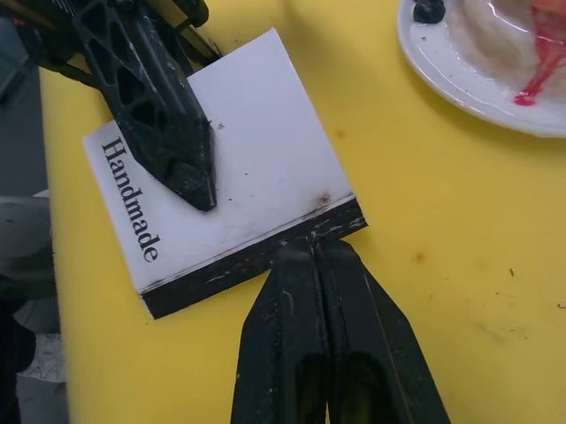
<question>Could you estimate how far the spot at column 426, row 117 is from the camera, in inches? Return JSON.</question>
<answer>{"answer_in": 6.0}</answer>
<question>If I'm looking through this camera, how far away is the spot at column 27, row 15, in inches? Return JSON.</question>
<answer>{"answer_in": 4.3}</answer>
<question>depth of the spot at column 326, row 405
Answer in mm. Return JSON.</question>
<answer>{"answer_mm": 63}</answer>
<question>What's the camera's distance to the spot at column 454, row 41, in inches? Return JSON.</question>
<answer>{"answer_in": 5.9}</answer>
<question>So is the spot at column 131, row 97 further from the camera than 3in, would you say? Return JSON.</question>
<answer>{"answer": true}</answer>
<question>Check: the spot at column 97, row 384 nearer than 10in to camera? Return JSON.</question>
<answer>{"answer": true}</answer>
